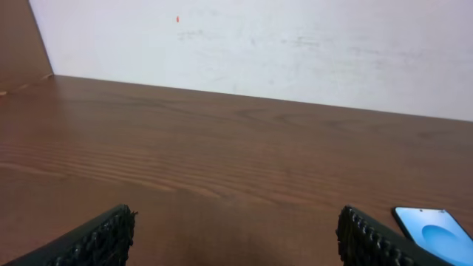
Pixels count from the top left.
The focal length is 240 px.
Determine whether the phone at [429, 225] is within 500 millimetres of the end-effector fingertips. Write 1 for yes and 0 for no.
1

